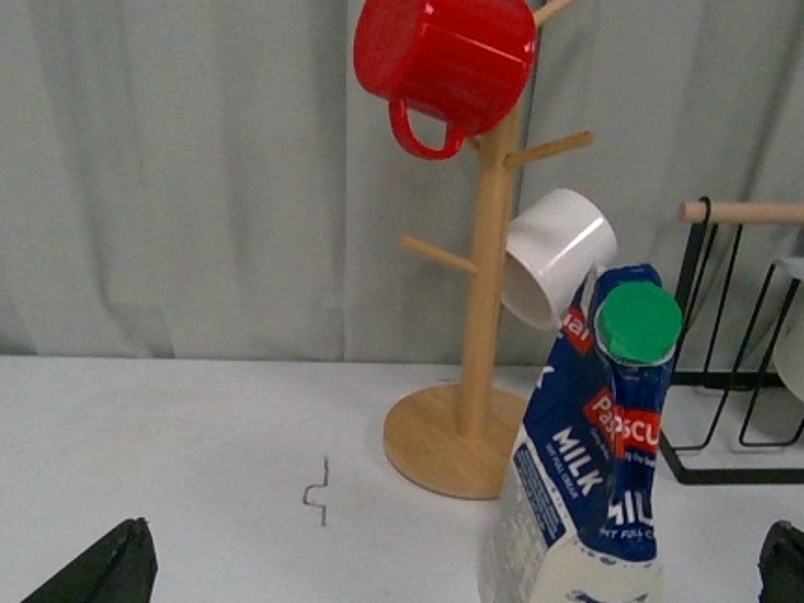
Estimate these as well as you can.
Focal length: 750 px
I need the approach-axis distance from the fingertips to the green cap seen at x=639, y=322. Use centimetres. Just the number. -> 17.5
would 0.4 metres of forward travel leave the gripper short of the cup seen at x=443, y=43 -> no
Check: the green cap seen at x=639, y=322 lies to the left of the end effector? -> no
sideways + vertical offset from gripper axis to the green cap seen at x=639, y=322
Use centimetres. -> right 9.1, down 5.5
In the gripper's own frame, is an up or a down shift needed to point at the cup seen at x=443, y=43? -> up
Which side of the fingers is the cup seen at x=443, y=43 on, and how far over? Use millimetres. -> right 24
